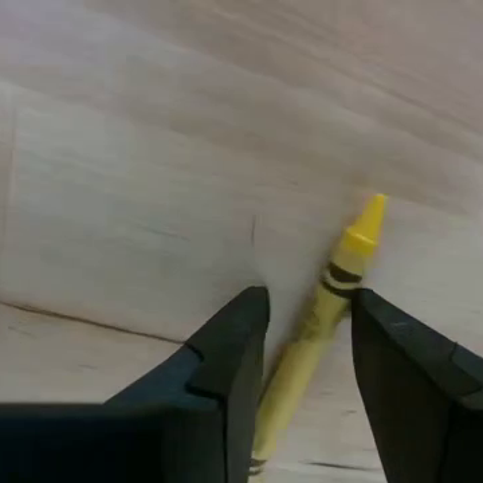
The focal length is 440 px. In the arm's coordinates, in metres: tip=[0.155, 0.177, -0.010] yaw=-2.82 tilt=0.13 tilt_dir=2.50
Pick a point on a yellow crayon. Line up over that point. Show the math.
Yellow crayon: pixel (346, 255)
Spot straight below the gripper: (316, 313)
Error right in the picture ≈ 0.005 m
Error up in the picture ≈ 0.018 m
Picture right, in the arm's axes = (cos(yaw), sin(yaw)) = (cos(-2.82), sin(-2.82)) = (-0.949, -0.316)
Picture up, in the arm's axes = (-sin(yaw), cos(yaw)) = (0.316, -0.949)
Move = error right × picture right + error up × picture up = 0.005 × (-0.949, -0.316) + 0.018 × (0.316, -0.949) = (0.001, -0.019) m
Goal = tip + move = (0.155, 0.177) + (0.001, -0.019) = (0.156, 0.158) m
Length of the move = √(0.001² + (-0.019)²) = 0.019 m
Lined up already (within 0.02 m)? 0.019 < 0.02, so yes
